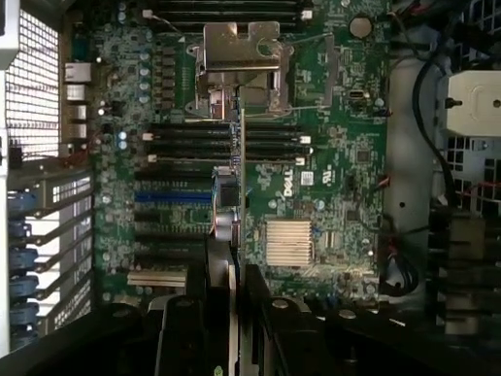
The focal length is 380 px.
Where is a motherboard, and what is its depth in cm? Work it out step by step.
Pixel: (313, 117)
Edges: (90, 146), (384, 143)
Size in the image = √((384 − 90)² + (146 − 143)²) = 294 px
Real size ≈ 28.4 cm
Depth = focal length × real size / size in the image = 380 × 28.4 / 294 = 36.7 cm
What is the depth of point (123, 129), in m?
0.377
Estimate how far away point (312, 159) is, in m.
0.367
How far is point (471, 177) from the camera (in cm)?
32.4
